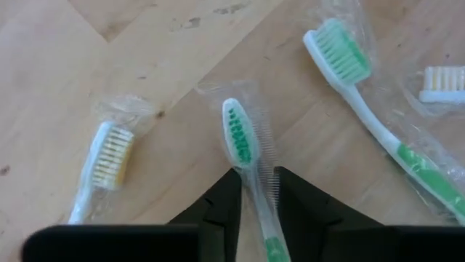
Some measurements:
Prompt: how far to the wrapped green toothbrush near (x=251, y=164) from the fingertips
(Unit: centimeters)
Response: 0.9

